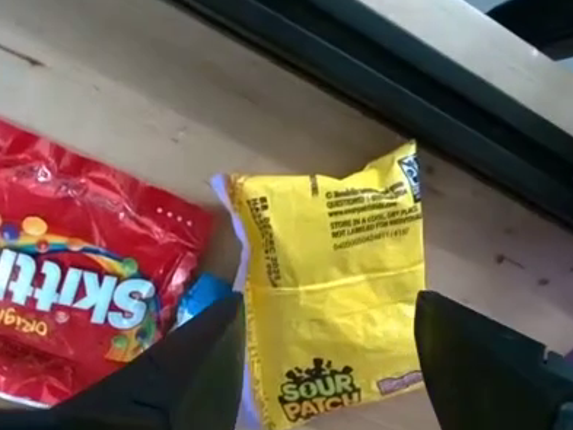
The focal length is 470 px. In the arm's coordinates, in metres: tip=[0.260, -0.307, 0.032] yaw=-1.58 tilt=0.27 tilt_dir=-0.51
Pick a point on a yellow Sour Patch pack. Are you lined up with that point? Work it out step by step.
Yellow Sour Patch pack: at (330, 283)
Where the gripper would land: (322, 291)
Offset right in the picture ≈ 0.002 m
Offset up in the picture ≈ 0.002 m
Picture right, in the arm's axes = (cos(yaw), sin(yaw)) = (cos(-1.58), sin(-1.58)) = (-0.009, -1.000)
Picture up, in the arm's axes = (-sin(yaw), cos(yaw)) = (1.000, -0.009)
Move = offset right × picture right + offset up × picture up = 0.002 × (-0.009, -1.000) + 0.002 × (1.000, -0.009) = (0.002, -0.002) m
New position = tip + move = (0.260, -0.307) + (0.002, -0.002) = (0.262, -0.309) m
Distance to move = √(0.002² + (-0.002)²) = 0.003 m
Lined up (within 0.02 m)? 0.003 < 0.02, so yes
